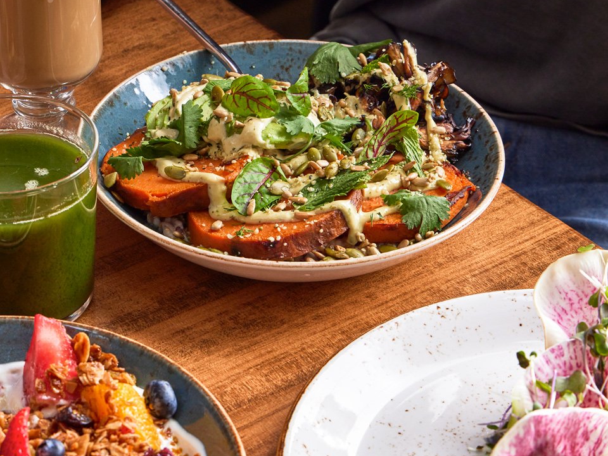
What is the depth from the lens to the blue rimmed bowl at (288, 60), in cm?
91.7
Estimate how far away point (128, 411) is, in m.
0.706
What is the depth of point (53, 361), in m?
0.723
